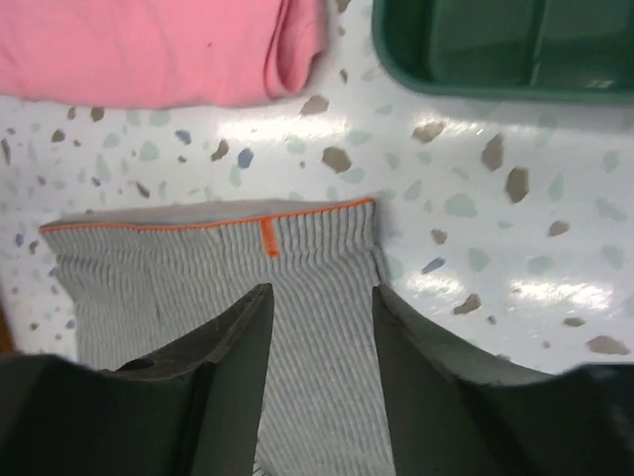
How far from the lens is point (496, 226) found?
237 mm

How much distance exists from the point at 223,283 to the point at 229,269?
1.4 cm

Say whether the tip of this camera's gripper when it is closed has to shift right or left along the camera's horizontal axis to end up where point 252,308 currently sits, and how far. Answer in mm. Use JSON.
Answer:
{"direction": "left", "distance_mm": 20}

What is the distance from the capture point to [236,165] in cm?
29.1

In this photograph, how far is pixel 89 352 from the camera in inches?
15.92

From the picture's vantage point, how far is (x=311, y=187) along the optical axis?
0.27m

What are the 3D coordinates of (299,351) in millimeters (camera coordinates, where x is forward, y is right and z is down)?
(309, -20, 85)

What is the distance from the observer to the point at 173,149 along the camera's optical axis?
308 mm

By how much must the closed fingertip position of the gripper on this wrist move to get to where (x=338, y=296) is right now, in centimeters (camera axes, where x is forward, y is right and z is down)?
(13.6, 1.1, 2.0)

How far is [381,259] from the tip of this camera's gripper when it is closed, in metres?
0.12

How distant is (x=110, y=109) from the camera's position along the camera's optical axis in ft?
1.06

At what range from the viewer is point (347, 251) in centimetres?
27.5

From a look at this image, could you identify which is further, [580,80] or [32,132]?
[32,132]

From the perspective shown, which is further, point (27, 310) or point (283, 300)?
point (27, 310)

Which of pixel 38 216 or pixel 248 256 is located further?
pixel 38 216

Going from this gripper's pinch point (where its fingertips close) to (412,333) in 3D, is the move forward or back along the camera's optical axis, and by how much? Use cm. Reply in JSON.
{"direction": "back", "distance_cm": 5.6}

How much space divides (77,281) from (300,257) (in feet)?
0.82

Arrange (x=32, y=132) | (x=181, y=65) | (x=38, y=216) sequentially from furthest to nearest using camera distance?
1. (x=38, y=216)
2. (x=32, y=132)
3. (x=181, y=65)

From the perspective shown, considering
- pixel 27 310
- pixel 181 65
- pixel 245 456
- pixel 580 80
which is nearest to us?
pixel 245 456

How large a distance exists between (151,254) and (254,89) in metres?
0.18

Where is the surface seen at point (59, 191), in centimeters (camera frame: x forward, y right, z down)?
(36.6, -25.2, -5.0)

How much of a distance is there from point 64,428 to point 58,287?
440 mm

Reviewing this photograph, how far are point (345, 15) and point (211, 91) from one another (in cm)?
10.1

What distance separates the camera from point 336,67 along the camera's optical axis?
24.9cm

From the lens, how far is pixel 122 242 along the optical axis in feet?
1.15

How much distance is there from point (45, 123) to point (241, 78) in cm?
22.6

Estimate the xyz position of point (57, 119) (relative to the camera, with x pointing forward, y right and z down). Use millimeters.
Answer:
(346, -240, -112)
